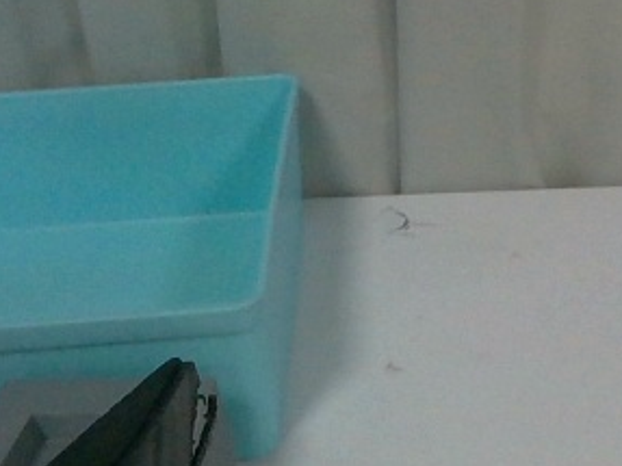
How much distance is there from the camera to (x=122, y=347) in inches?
15.35

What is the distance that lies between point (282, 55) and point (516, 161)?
0.588 ft

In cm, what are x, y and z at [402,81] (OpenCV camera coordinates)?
(6.1, -10.0, 56.5)

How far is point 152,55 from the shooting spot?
57.4cm

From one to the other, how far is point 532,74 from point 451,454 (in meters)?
0.258

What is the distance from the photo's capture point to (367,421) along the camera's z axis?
452 millimetres

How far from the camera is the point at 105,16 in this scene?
0.559 m

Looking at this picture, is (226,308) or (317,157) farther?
(317,157)

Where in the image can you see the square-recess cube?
[29, 454]

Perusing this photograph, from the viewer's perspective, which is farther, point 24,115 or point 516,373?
point 24,115

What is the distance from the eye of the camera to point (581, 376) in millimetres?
457

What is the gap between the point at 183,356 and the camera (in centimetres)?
39.2

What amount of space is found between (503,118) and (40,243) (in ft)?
1.067

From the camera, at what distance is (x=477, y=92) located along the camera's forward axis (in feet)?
1.841

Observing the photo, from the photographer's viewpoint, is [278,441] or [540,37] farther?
[540,37]

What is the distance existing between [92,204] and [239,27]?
0.166 meters

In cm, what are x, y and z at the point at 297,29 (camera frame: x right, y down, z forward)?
(-0.8, -13.0, 55.2)

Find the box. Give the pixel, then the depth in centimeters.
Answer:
[20, 228], 63.4 centimeters

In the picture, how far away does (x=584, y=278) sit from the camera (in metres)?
0.522
